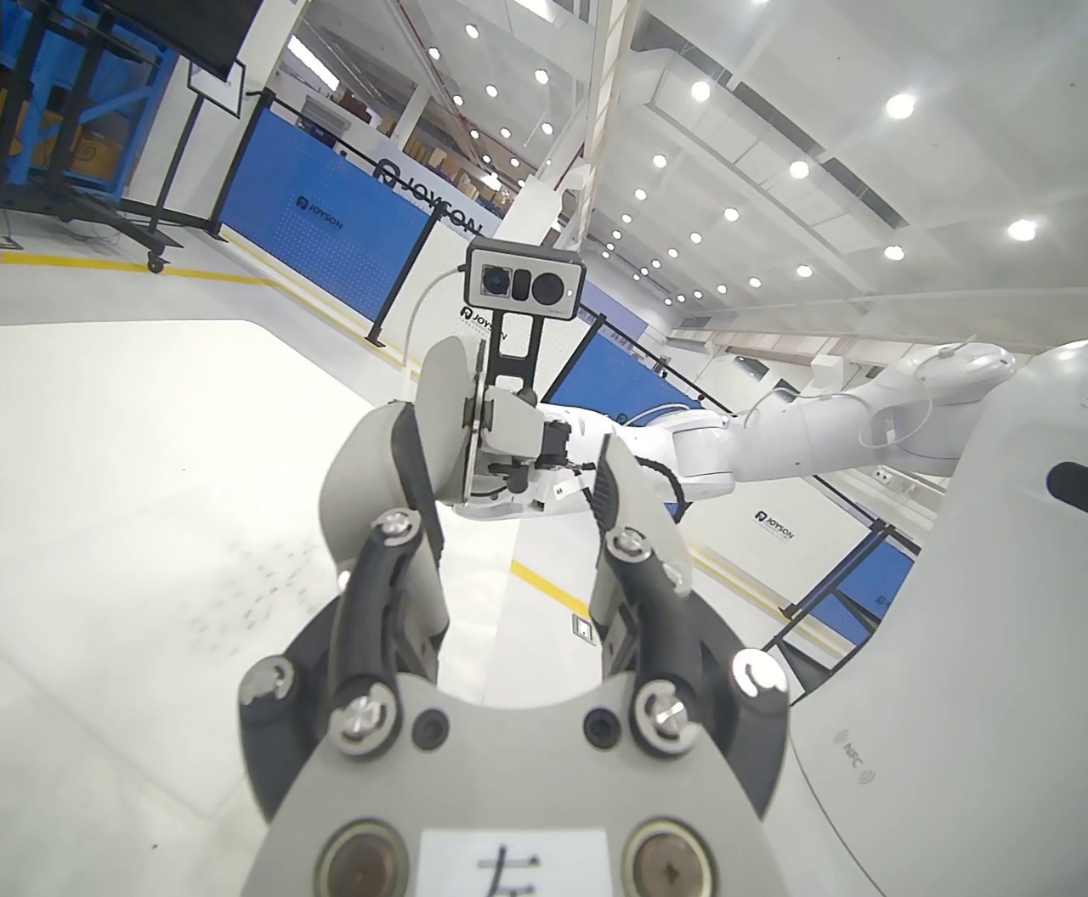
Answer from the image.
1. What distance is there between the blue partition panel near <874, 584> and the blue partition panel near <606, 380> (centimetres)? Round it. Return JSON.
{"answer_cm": 276}
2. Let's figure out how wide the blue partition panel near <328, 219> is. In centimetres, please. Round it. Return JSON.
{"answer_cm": 87}
